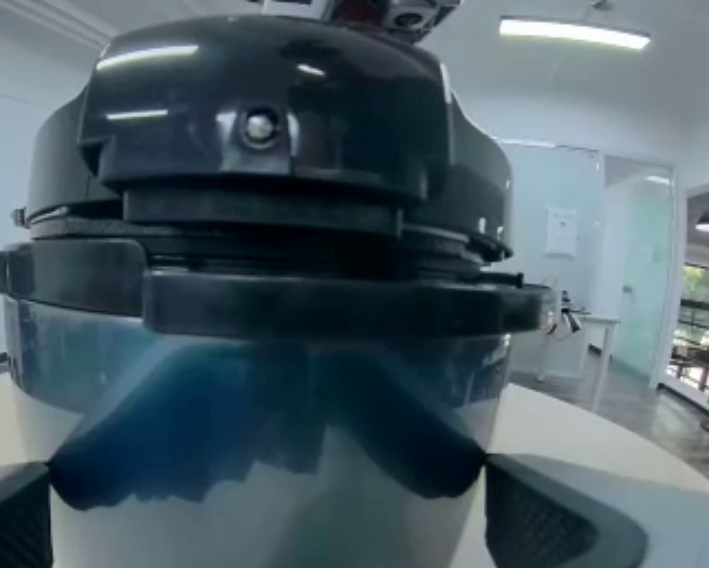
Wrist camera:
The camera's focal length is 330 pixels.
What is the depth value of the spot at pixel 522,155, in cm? About 348.4 centimeters.
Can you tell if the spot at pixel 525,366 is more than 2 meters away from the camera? Yes.
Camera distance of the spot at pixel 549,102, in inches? About 132.7 inches.
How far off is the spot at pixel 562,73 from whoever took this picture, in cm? About 329.3 centimeters.
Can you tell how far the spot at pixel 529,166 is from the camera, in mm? About 3478 millimeters.
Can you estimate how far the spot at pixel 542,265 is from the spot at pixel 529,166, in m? About 1.073 meters.
